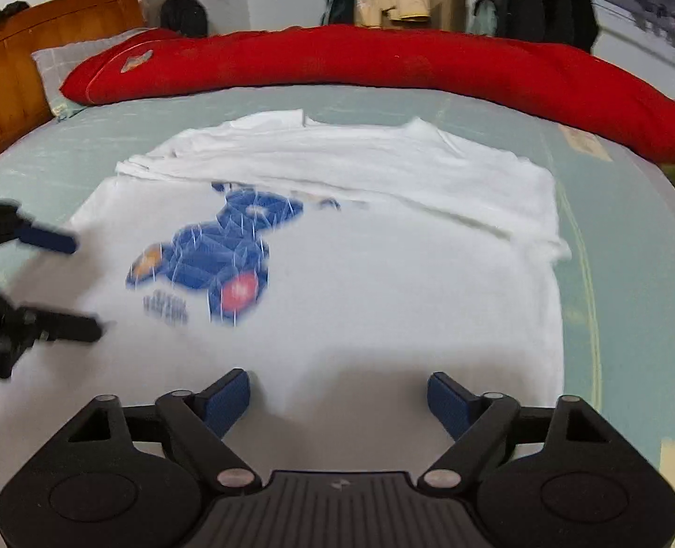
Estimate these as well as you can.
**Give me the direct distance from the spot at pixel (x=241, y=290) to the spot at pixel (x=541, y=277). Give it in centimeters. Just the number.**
17.7

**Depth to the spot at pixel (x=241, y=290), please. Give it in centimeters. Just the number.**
18.6

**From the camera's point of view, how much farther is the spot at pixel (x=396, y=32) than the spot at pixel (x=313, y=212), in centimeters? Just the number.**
31.2

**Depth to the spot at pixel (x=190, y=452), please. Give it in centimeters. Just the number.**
6.3

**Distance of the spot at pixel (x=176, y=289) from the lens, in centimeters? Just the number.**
18.8

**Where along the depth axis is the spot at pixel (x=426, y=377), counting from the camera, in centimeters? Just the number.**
14.7

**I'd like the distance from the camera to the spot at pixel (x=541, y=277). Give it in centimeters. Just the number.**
18.8

